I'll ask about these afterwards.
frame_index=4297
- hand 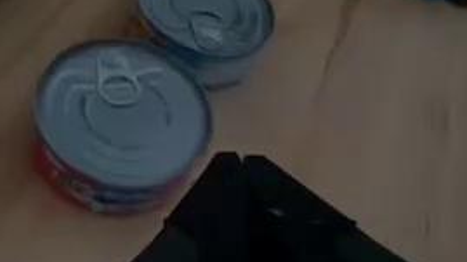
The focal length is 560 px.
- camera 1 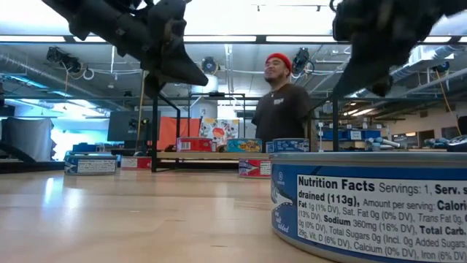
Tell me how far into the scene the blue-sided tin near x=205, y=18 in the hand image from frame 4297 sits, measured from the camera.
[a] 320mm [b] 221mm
[a] 320mm
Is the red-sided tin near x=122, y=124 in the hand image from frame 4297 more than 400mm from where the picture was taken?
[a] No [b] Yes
[a] No
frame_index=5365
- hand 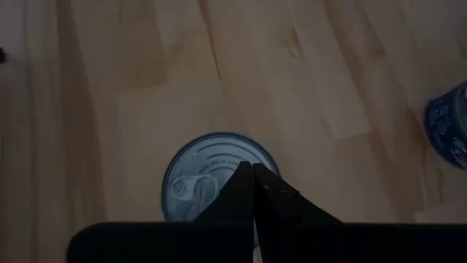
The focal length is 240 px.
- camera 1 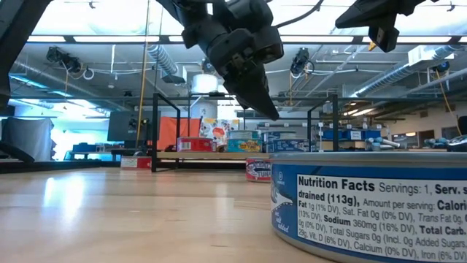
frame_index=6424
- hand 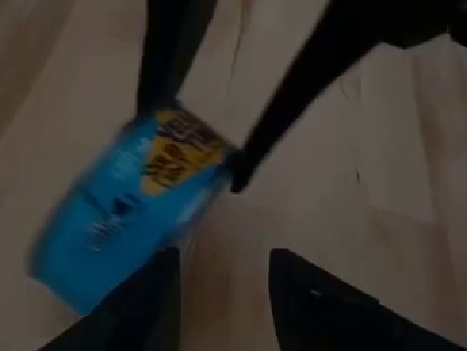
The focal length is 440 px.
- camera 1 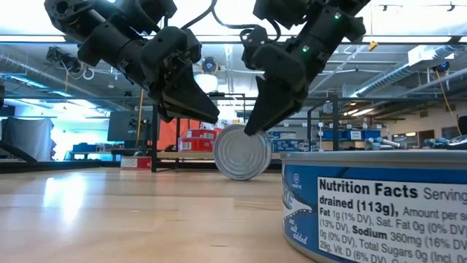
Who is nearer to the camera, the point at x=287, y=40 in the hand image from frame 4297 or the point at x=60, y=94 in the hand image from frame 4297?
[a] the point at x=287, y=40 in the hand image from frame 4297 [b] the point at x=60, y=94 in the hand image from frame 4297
[b] the point at x=60, y=94 in the hand image from frame 4297
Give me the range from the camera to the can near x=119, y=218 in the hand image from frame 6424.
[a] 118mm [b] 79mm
[a] 118mm
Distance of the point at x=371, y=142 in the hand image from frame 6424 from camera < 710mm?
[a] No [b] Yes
[b] Yes
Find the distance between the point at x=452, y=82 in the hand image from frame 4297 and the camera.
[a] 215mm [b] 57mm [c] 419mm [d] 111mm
[c] 419mm
